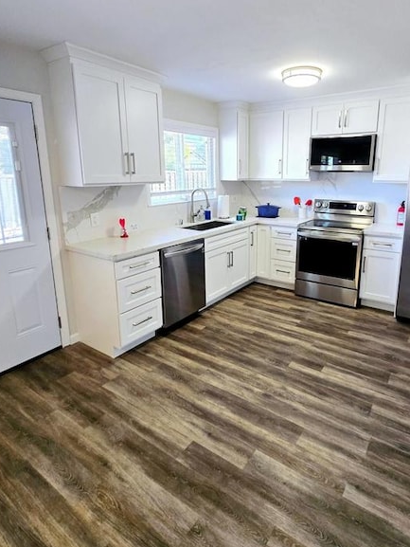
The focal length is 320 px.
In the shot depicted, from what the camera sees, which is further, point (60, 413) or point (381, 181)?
point (381, 181)

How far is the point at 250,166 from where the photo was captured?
175 inches

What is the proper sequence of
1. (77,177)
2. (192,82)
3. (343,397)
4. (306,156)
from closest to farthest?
(343,397), (77,177), (192,82), (306,156)

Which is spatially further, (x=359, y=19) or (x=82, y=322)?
(x=82, y=322)

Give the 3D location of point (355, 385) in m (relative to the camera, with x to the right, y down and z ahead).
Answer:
(1.15, 0.83, 2.41)

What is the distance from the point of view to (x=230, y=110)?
412cm

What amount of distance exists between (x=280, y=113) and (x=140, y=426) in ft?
12.4

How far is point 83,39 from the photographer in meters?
2.31

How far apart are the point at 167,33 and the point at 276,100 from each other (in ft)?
7.32

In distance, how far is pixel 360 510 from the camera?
5.20 ft

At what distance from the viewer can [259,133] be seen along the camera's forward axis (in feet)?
13.8

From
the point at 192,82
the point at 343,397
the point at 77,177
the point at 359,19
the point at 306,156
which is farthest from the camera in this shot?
the point at 306,156

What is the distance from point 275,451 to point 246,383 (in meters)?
0.63

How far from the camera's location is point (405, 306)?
126 inches

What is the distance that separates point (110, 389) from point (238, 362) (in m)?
1.00

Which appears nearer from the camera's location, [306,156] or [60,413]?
[60,413]

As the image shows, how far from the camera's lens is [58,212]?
9.67ft

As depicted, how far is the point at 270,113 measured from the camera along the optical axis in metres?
4.06

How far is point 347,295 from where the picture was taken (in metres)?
3.67

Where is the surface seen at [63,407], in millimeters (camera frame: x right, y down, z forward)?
(-934, 889, 2446)

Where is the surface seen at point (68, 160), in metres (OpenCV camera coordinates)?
(-1.10, -0.95, 2.76)

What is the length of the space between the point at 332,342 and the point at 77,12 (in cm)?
315

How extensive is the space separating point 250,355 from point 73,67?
107 inches
